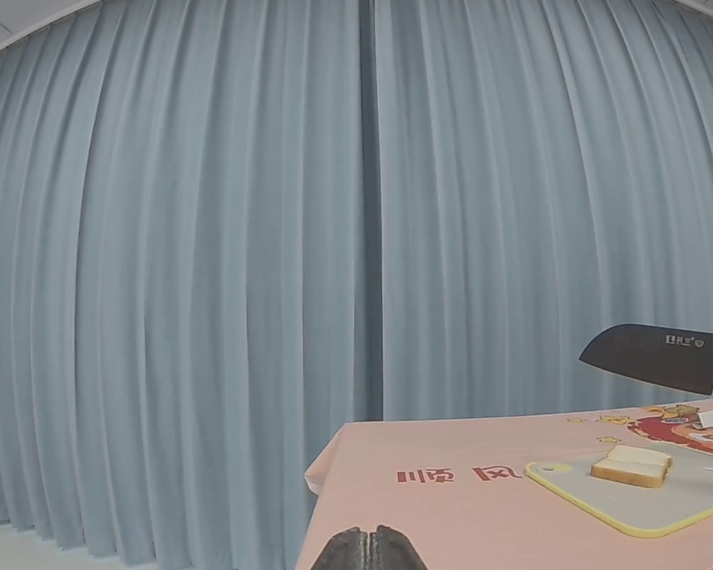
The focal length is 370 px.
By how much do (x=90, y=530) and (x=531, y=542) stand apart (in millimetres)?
1753

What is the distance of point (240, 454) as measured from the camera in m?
1.154

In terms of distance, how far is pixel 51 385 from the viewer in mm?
1217

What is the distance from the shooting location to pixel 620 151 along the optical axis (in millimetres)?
1281

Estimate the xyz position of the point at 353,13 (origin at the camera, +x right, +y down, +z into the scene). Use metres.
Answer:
(-0.012, -1.191, 1.429)

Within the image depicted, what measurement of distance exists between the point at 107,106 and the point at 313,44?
96.9 cm

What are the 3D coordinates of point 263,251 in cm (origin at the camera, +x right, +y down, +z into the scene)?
(-32.7, -12.4, 127.6)

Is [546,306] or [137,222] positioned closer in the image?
[546,306]

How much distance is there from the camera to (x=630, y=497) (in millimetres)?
253

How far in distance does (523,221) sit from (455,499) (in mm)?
1190

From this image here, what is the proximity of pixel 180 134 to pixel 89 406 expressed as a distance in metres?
1.164

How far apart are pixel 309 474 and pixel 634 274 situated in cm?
134.9

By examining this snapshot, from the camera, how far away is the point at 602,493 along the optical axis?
0.888 feet

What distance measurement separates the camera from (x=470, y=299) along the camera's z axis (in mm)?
1260

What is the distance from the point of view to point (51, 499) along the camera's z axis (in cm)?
111.8

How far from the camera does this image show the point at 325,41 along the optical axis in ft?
4.675

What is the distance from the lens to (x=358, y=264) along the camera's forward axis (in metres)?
1.216

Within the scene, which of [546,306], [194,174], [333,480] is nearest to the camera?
[333,480]

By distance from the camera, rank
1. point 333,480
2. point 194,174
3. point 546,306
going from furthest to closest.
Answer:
point 194,174 > point 546,306 > point 333,480

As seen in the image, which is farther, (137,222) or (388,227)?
(137,222)

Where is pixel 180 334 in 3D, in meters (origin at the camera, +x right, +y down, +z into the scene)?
(-0.644, 0.165, 1.243)

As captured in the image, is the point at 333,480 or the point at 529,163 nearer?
the point at 333,480

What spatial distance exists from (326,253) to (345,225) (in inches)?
4.58
